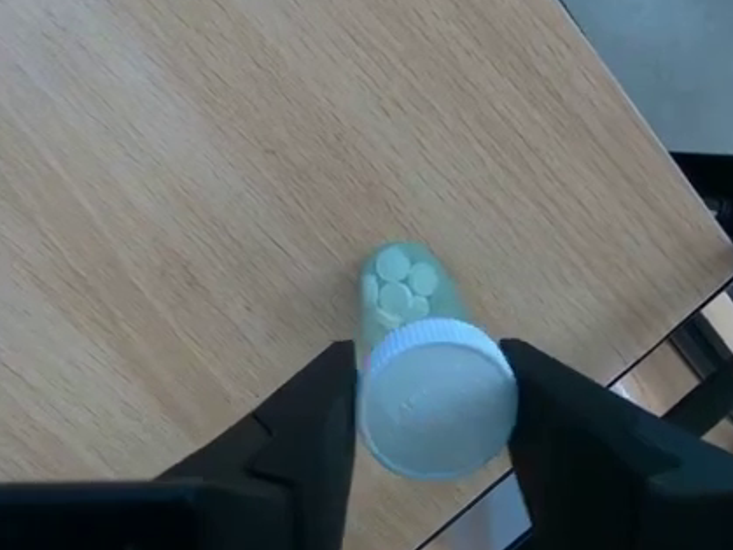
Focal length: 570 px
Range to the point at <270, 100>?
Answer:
Approx. 13.8 centimeters.
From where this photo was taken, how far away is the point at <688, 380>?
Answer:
Approx. 32.4 centimeters.
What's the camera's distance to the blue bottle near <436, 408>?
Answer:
Approx. 8.8 centimeters.
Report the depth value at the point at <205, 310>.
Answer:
Approx. 14.9 centimeters.
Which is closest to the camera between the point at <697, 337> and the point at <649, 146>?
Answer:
The point at <649, 146>.
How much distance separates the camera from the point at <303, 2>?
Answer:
Approx. 13.4 centimeters.
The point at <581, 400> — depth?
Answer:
Approx. 7.7 centimeters.
